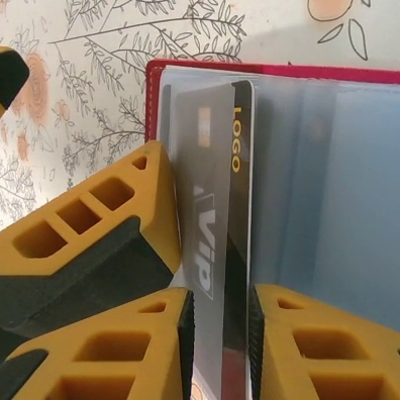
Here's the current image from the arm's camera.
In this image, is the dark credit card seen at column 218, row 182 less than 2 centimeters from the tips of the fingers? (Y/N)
N.
